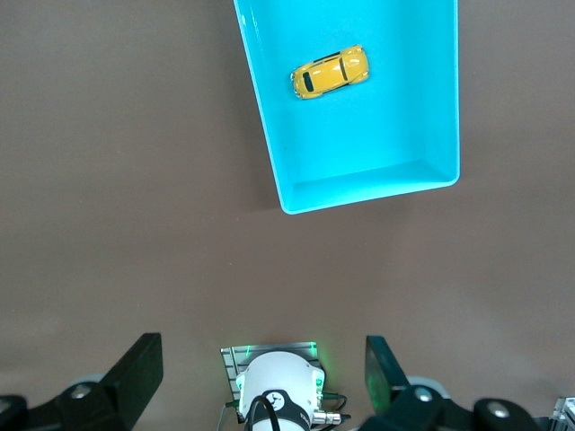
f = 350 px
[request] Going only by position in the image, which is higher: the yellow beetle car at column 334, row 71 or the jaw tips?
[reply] The yellow beetle car at column 334, row 71
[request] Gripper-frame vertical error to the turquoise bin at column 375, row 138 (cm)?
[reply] Up by 13.7 centimeters
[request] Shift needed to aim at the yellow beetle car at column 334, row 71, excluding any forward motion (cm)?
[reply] Right by 7.5 centimeters, up by 22.0 centimeters
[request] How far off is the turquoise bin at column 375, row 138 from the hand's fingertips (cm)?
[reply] 44.0 centimeters
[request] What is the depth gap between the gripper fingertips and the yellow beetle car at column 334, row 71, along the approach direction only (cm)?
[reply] 33.1 centimeters
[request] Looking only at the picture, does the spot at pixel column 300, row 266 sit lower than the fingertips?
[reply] No
